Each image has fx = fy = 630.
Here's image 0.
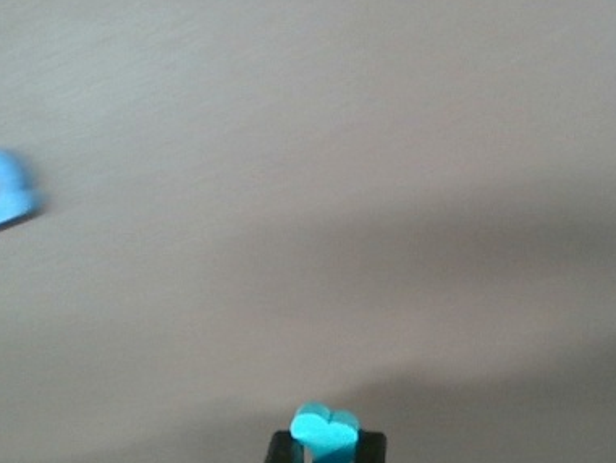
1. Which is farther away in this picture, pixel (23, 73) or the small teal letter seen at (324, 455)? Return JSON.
{"result": "pixel (23, 73)"}
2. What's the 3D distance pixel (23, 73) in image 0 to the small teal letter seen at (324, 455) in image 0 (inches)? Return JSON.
{"result_in": 5.8}
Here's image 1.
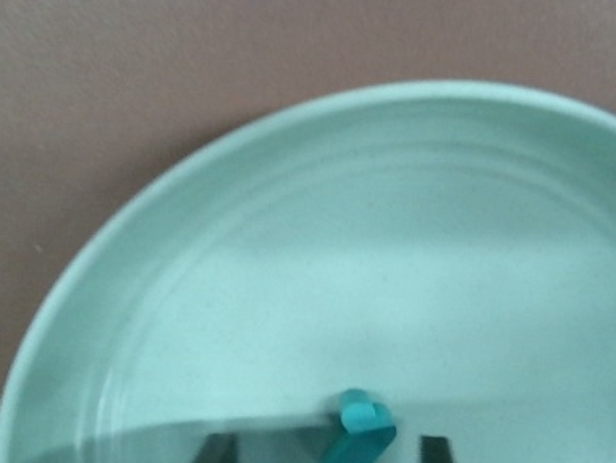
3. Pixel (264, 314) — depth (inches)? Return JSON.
{"result_in": 6.2}
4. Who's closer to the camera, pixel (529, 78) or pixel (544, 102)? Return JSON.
{"result": "pixel (544, 102)"}
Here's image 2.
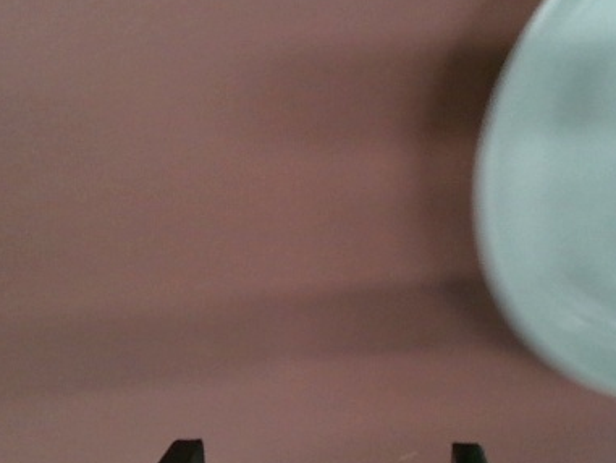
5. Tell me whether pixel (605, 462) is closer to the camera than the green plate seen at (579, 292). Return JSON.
{"result": false}
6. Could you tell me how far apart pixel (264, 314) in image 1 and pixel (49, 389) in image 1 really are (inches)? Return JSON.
{"result_in": 2.0}
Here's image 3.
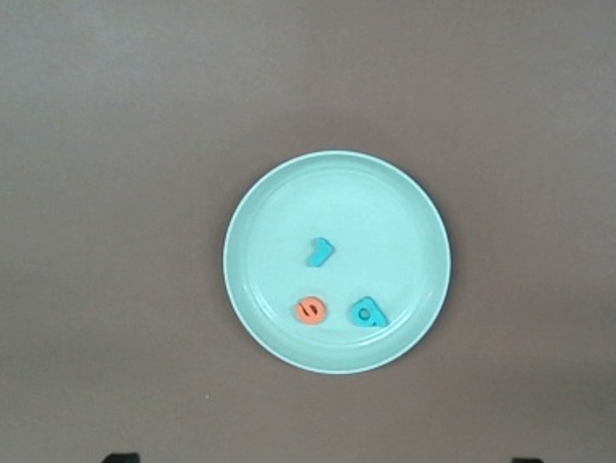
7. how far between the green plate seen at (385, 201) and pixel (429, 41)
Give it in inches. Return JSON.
{"result_in": 5.7}
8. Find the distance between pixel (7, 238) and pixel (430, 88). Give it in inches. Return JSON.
{"result_in": 16.3}
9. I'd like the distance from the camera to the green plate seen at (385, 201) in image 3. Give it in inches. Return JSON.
{"result_in": 21.8}
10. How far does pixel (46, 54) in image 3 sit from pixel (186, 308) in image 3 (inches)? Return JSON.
{"result_in": 10.2}
